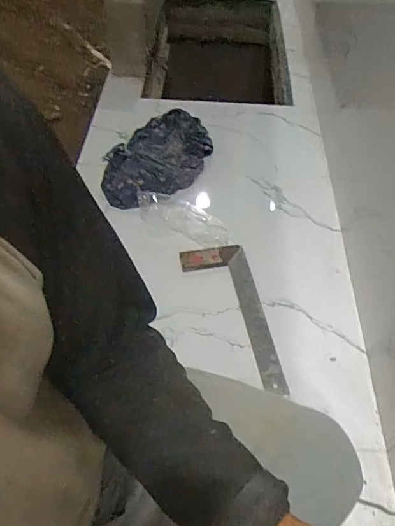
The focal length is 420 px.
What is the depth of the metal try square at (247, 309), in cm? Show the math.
Endpoints: (218, 246), (266, 390)
True span ≈ 26.6 cm
Apparent span = sqrt((266 - 218)^2 + (390 - 246)^2) = 152 px
Depth = focal length * true span / apparent span = 420 * 26.6 / 152 = 73.5 cm
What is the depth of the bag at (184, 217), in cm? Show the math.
Endpoints: (138, 198), (229, 237)
True span ≈ 21.0 cm
Apparent span = sqrt((229 - 138)^2 + (237 - 198)^2) = 99 px
Depth = focal length * true span / apparent span = 420 * 21.0 / 99 = 89.1 cm
